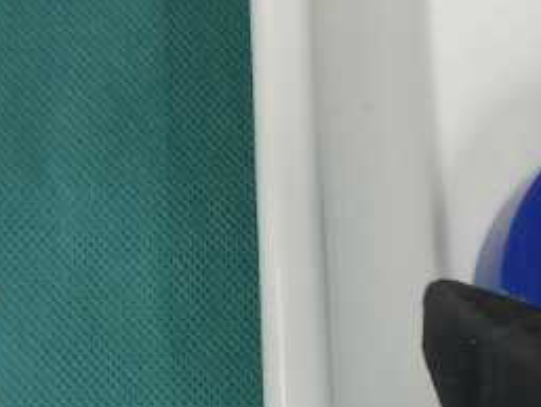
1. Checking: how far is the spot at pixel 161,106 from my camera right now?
25.7cm
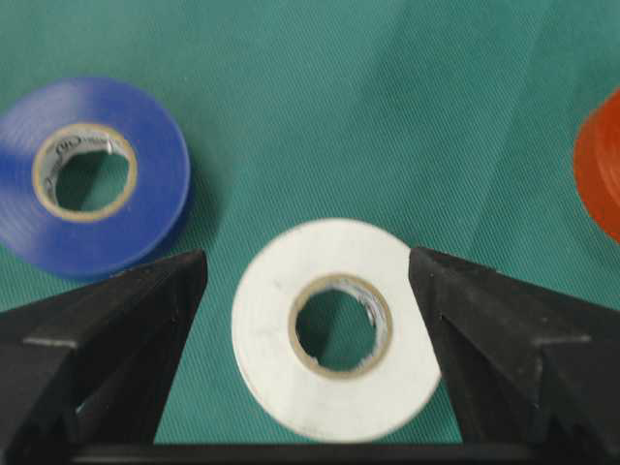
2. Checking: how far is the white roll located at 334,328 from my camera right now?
23.8cm
